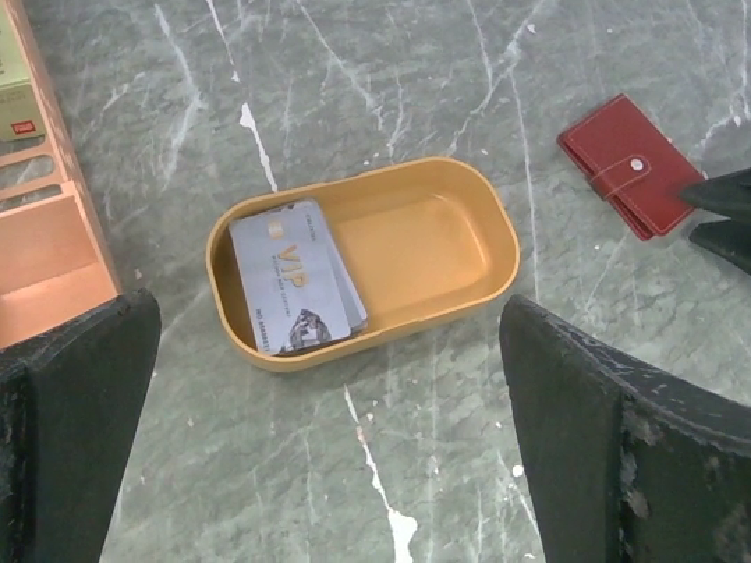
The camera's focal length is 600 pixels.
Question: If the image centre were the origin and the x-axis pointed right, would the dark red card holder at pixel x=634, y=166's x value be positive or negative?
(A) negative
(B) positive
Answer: B

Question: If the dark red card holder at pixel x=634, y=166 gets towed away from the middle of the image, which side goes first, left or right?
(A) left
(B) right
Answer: B

